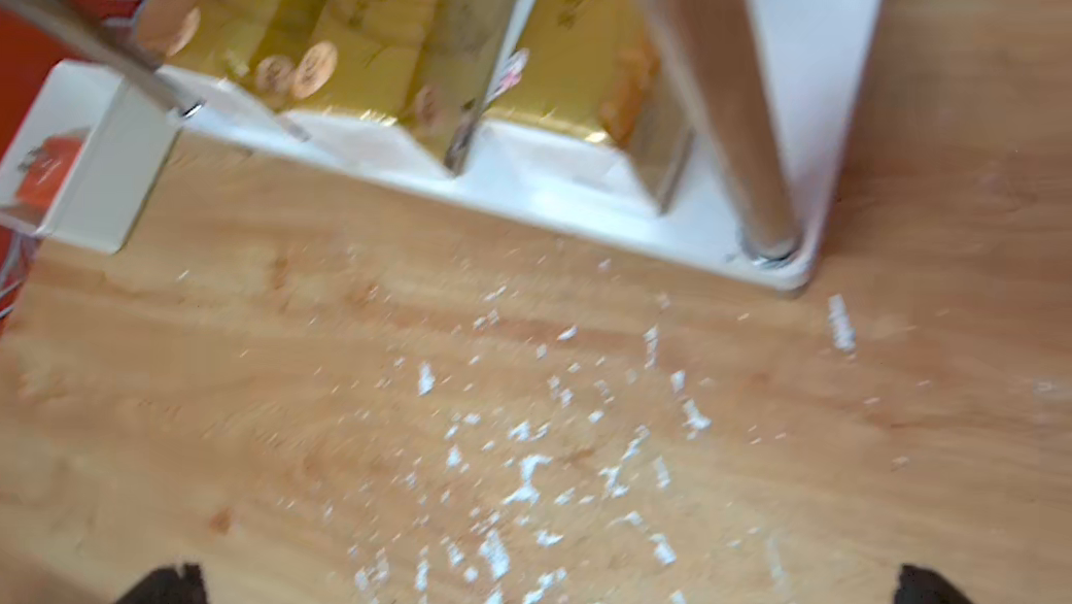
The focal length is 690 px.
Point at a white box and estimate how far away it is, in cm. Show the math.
Pixel: (87, 101)
Edge pixels: (19, 129), (145, 196)
Size in the image = √((145 - 19)² + (196 - 129)²) = 143 px
True size ≈ 12.3 cm
Depth = focal length · true size / size in the image = 690 · 12.3 / 143 = 59.3 cm
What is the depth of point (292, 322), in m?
0.52
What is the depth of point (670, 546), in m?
0.36
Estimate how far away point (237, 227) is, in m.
0.58
